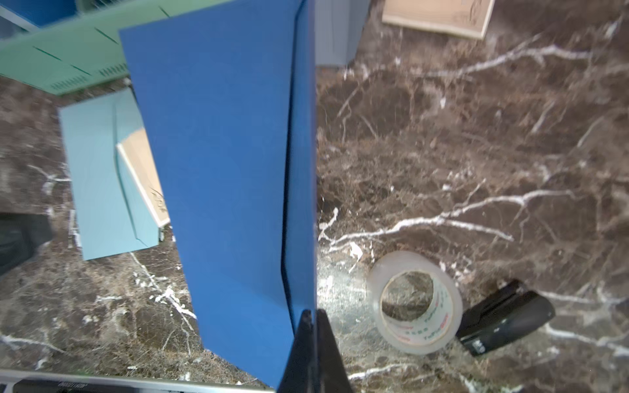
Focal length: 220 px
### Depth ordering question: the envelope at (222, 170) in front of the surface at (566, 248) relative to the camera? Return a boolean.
True

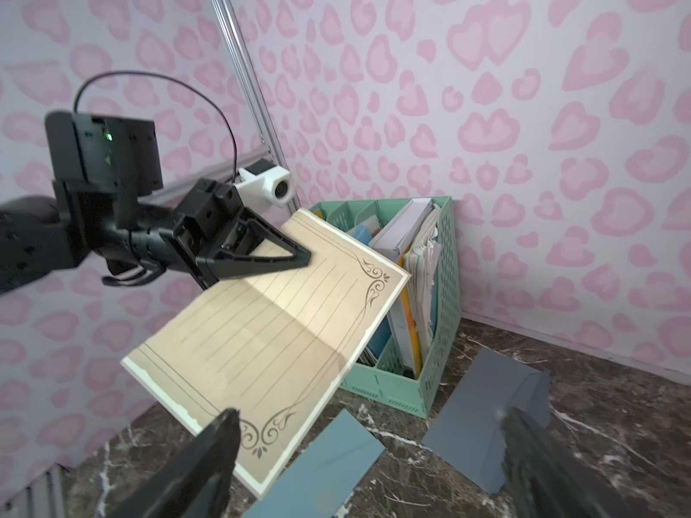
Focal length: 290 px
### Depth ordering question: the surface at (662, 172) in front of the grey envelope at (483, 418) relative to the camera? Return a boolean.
True

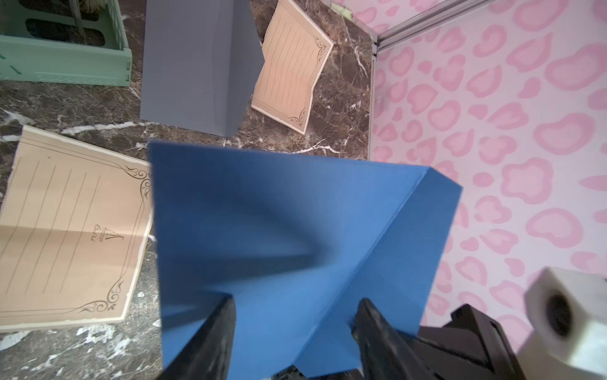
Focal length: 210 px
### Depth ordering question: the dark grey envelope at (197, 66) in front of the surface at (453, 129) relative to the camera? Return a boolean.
True

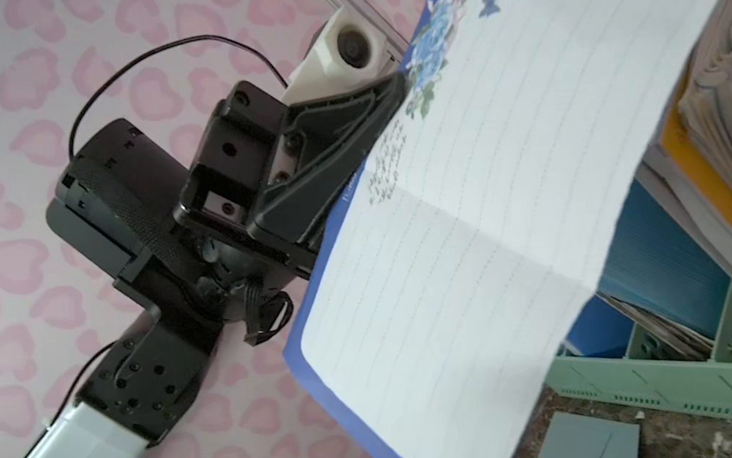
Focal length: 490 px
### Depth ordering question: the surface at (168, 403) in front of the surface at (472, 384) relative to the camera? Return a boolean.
False

